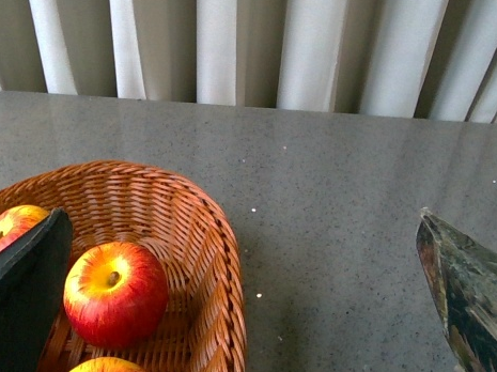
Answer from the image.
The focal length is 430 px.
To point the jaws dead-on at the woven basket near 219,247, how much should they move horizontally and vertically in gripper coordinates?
Right 0.2 in, then down 6.5 in.

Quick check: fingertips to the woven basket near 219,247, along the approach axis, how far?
6.3 in.

